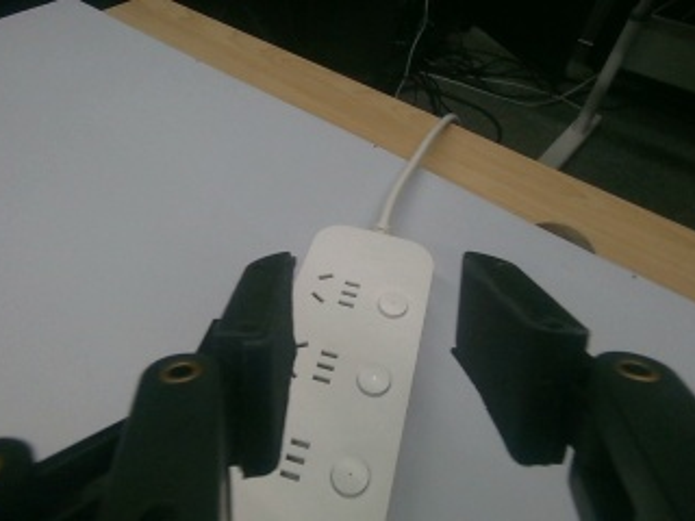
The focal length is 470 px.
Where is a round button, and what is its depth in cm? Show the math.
Pixel: (350, 469)
Edge pixels: (331, 476), (368, 476)
Apparent size = 368 - 331 = 37 px
Real size: about 1.4 cm
Distance from the camera = focal length * real size / apparent size = 470 * 1.4 / 37 = 17.8 cm
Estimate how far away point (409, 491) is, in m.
0.21
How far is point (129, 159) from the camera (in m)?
0.34
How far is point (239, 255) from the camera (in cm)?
28.9
